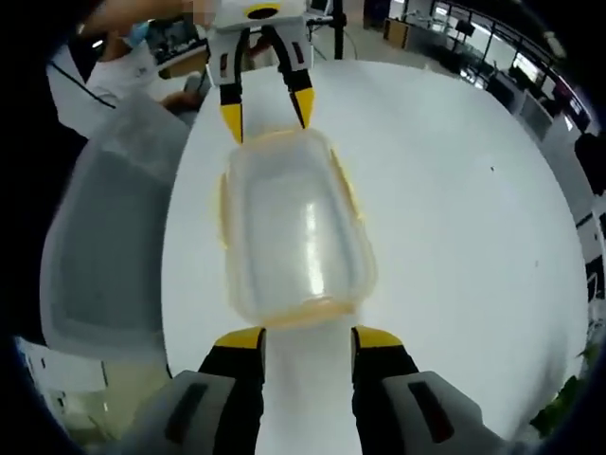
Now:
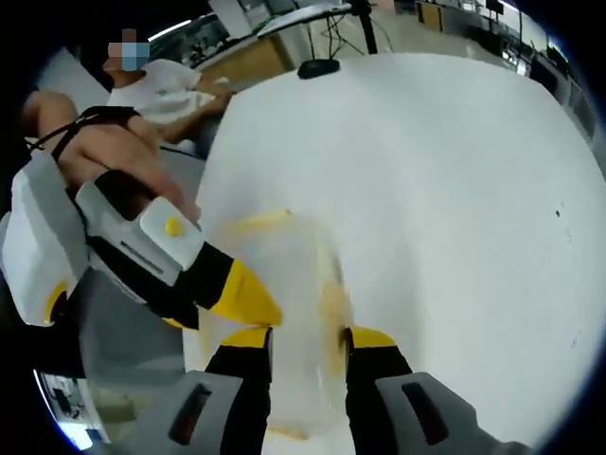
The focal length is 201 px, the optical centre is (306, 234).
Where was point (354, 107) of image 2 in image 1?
[325, 94]
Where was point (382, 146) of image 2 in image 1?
[348, 118]
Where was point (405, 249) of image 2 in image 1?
[374, 177]
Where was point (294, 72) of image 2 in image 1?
[275, 66]
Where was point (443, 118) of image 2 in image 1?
[395, 105]
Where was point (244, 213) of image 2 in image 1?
[235, 160]
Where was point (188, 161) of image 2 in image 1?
[175, 126]
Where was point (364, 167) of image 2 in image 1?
[335, 129]
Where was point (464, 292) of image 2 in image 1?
[425, 206]
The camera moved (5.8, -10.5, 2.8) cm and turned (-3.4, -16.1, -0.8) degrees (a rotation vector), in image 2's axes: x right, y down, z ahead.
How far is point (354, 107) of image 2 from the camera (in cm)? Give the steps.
Same point in image 1: (325, 94)
Lens distortion: too large to triangulate
Estimated depth ≈ 27.9 cm
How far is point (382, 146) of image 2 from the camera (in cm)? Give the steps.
Same point in image 1: (348, 118)
Lens distortion: too large to triangulate
Estimated depth ≈ 23.6 cm
